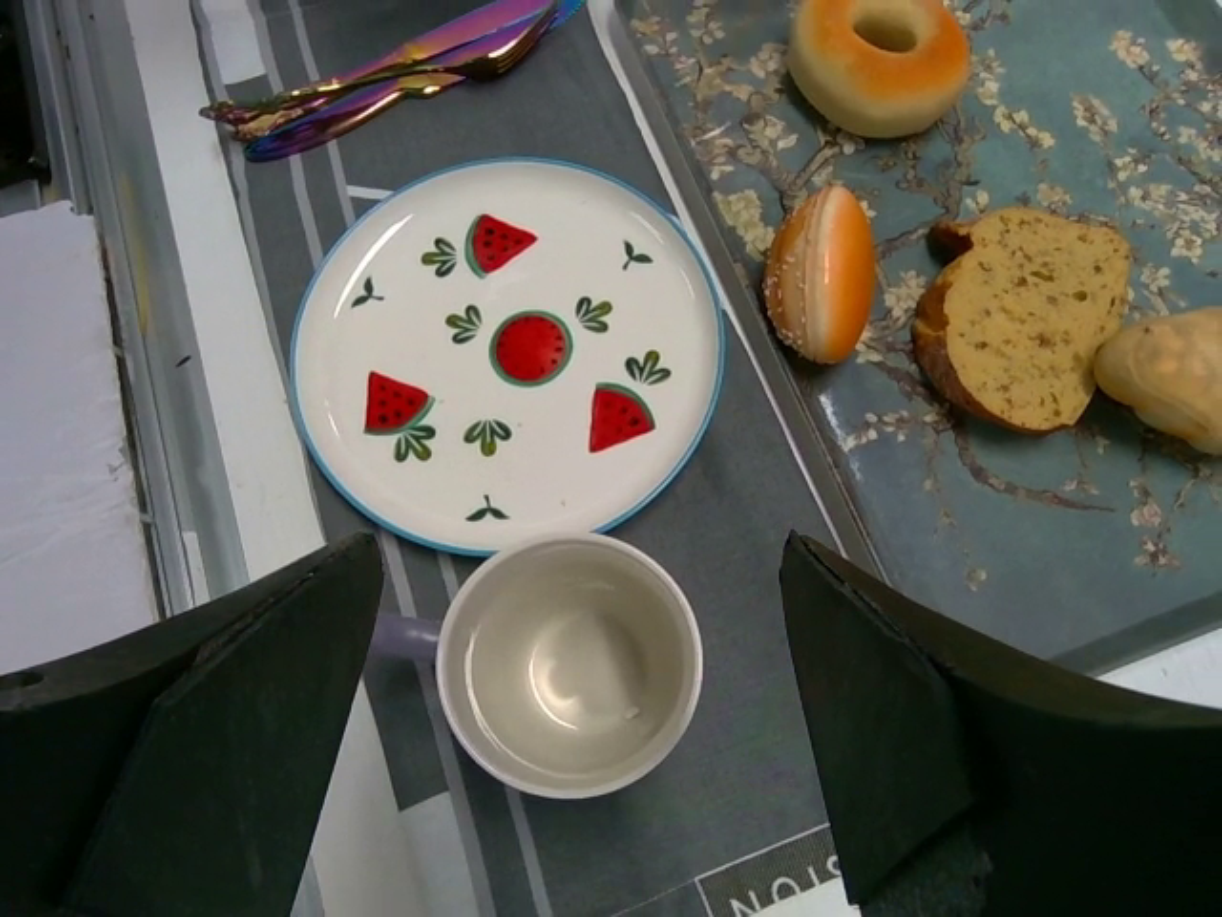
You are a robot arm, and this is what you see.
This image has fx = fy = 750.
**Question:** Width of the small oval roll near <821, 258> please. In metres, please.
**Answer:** To fit around the small oval roll near <821, 258>, the fingers should spread 0.048 metres.

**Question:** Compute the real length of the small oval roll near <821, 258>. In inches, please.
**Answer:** The length of the small oval roll near <821, 258> is about 3.1 inches.

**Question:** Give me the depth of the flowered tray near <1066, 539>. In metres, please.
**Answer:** The flowered tray near <1066, 539> has a depth from the camera of 0.335 metres.

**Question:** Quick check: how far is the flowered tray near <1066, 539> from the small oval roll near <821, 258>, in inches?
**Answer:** The flowered tray near <1066, 539> and the small oval roll near <821, 258> are 6.6 inches apart.

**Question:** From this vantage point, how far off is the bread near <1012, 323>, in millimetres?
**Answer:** In camera coordinates, the bread near <1012, 323> has a depth of 339 millimetres.

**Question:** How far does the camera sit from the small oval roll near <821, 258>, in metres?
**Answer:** The small oval roll near <821, 258> appears at a camera distance of 0.323 metres.

